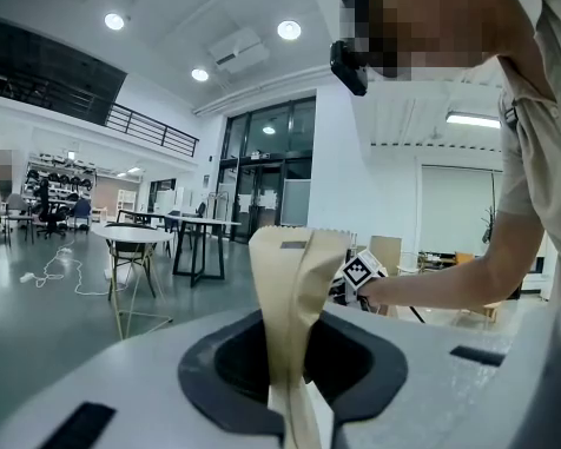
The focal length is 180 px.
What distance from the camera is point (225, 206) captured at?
18.919ft

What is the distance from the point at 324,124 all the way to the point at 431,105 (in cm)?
260.8

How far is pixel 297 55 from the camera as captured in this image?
3.65 metres

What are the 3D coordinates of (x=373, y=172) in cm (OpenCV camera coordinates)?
(201.6, -111.5, 350.5)

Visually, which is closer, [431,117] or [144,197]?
[431,117]

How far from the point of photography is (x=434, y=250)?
3.00m

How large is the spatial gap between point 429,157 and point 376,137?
128.1 cm

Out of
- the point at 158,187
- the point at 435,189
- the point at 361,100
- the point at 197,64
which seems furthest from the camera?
the point at 158,187

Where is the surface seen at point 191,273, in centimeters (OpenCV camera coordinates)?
(-97.5, 55.3, 181.8)

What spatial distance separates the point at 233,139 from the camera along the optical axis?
5.90m

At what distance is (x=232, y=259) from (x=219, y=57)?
17.882 feet

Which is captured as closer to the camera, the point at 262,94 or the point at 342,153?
the point at 342,153

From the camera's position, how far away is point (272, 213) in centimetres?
501.7

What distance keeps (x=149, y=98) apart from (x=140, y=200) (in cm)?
582.3

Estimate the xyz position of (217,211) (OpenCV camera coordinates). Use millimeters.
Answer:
(-2186, -437, 5956)

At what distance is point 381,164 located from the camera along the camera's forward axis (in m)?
3.41

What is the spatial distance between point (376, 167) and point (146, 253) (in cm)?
418.1

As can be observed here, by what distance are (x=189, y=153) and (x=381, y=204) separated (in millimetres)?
6622

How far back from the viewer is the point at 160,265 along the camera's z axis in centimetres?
229.2

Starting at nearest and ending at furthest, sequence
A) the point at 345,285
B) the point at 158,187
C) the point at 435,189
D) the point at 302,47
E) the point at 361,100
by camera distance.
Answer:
the point at 345,285 → the point at 361,100 → the point at 435,189 → the point at 302,47 → the point at 158,187

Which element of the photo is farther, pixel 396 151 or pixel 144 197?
pixel 144 197

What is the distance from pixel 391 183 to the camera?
3.34 m

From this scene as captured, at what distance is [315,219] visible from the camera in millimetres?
4105
